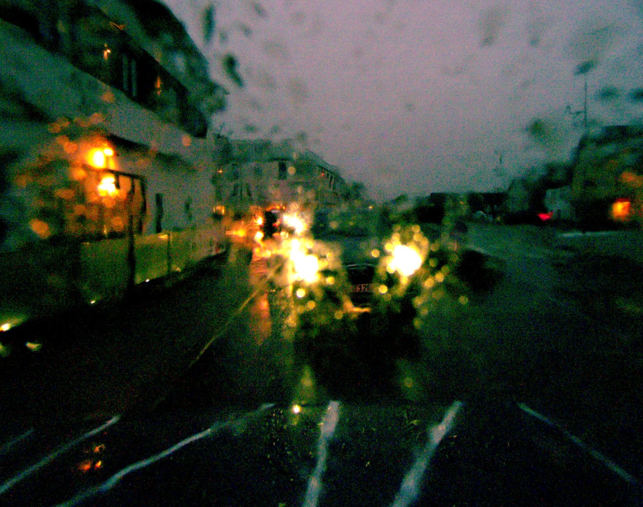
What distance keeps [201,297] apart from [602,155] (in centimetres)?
5181

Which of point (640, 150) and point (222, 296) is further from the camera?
point (640, 150)

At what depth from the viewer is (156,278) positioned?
6.91 metres

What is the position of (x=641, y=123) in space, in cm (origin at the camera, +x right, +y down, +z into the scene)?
(3953, -1597, 4215)

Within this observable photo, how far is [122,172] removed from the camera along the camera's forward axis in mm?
9704

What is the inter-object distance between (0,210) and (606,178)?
53.2 m

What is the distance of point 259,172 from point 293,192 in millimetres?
6048

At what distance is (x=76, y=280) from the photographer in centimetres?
485

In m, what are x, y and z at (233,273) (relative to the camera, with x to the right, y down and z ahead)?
(-2.38, 0.53, 10.17)

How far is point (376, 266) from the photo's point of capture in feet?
15.8

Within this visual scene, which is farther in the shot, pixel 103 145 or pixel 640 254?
pixel 640 254

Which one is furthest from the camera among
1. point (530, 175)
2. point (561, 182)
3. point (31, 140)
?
point (530, 175)

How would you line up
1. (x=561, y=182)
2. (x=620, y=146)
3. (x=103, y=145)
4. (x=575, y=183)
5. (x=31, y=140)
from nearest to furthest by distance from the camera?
(x=31, y=140), (x=103, y=145), (x=620, y=146), (x=575, y=183), (x=561, y=182)

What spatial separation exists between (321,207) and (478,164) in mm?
53492

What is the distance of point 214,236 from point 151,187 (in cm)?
293

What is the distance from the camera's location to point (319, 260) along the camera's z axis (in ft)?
17.0

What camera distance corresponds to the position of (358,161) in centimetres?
486

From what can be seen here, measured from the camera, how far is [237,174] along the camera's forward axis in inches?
2169

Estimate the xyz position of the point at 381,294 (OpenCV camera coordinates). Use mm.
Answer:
(787, 529, 4796)

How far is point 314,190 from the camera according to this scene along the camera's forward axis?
52.8 meters

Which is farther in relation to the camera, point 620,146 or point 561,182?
point 561,182

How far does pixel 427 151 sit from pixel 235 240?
37.3ft

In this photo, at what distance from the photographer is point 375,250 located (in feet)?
15.8
